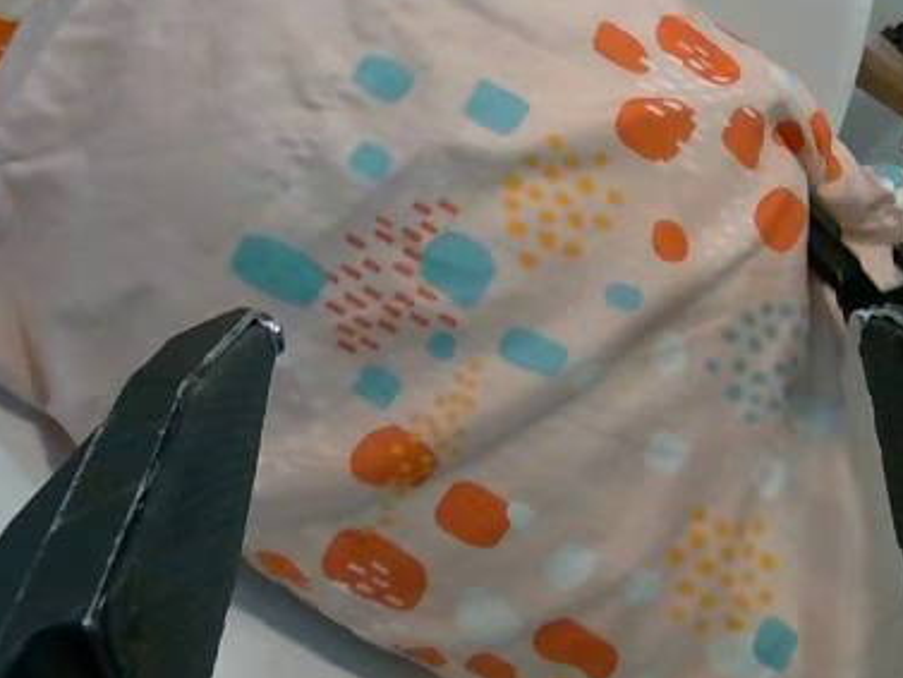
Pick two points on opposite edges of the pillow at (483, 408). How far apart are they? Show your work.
Real span ≈ 31.0 cm
Edge pixels: (335, 616), (742, 47)
Apparent span = √((742 - 335)² + (616 - 47)²) = 700 px
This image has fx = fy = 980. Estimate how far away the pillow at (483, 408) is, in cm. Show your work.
Depth = focal length × real span / apparent span = 980 × 31.0 / 700 = 43.4 cm
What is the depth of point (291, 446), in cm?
40.6
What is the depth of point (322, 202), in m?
0.39
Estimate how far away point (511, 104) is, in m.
0.40
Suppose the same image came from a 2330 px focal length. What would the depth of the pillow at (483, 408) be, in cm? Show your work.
Depth = focal length × real span / apparent span = 2330 × 31.0 / 700 = 103.2 cm
